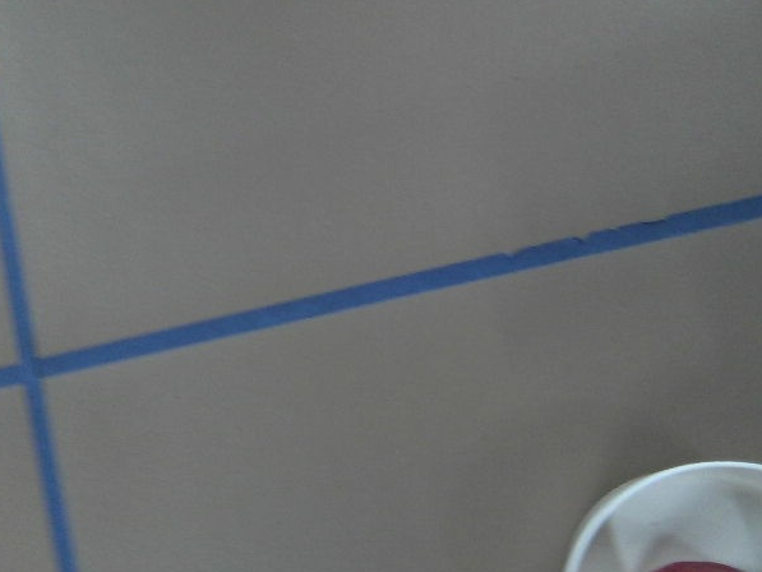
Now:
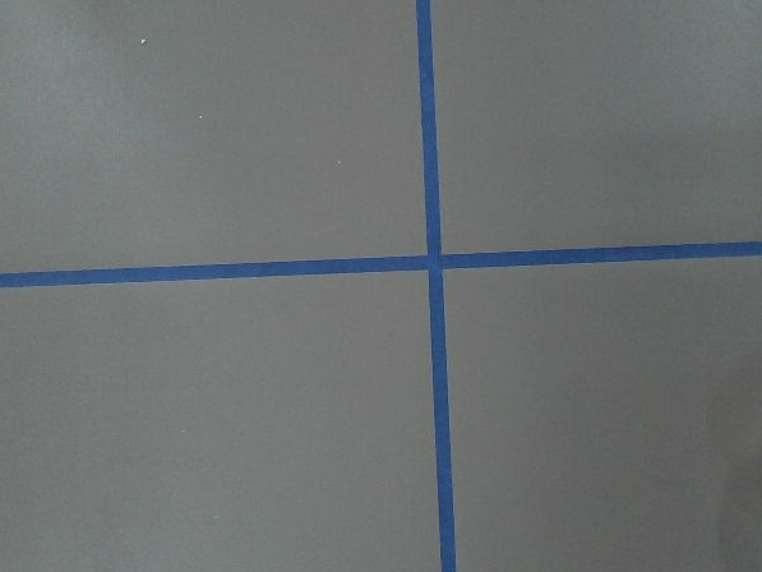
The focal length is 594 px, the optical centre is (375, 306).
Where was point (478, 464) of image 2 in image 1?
out of view
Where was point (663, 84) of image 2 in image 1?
[303, 64]
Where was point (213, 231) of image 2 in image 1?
out of view
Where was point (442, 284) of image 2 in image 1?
[41, 400]
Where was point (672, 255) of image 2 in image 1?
[349, 304]
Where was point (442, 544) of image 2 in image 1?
out of view
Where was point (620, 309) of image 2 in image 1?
[287, 395]
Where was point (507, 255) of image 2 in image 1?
[123, 345]
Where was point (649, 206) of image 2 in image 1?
[307, 238]
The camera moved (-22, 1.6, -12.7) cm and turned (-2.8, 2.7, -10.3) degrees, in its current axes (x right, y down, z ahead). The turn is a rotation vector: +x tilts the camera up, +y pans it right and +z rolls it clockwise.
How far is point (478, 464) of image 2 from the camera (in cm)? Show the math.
Same point in image 1: out of view, so can't triangulate
Estimated depth ≈ 39.2 cm
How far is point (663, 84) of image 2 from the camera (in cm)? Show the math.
Same point in image 1: (303, 64)
Lens distortion: small
Without the rotation = (303, 64) rotated by (2.8, -2.7, 10.3) degrees = (321, 16)
Disparity in x = 321 - 663 = -342 px
Pixels from centre = 321 - 375 = -54 px
Depth = (focal length · move right - pixels from centre · move ahead) / disparity = (594 · (-22) - (-54) · (-12.7)) / (-342) = (-13068 - 685.8) / (-342) = -13753.8 / (-342) = 40.2 cm
